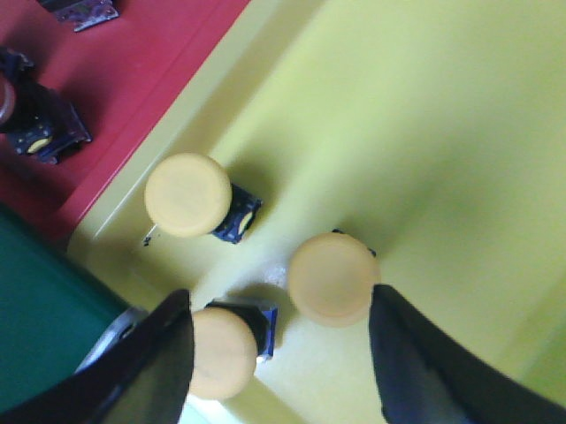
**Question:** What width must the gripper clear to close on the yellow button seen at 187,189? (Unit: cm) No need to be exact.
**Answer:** about 4 cm

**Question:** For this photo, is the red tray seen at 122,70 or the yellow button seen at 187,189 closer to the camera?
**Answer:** the yellow button

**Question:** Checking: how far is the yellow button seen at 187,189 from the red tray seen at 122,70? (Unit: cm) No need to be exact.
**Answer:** about 14 cm

